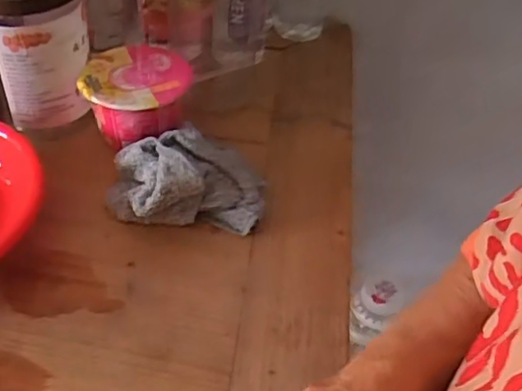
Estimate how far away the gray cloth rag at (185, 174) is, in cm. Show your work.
Edges: (109, 189), (264, 207)
Physical size ~ 13.5 cm
Size in pixels = sqrt((264 - 109)**2 + (207 - 189)**2) = 156 px
Focal length ~ 600 px
Distance from the camera = focal length * physical size / size in pixels = 600 * 13.5 / 156 = 51.9 cm
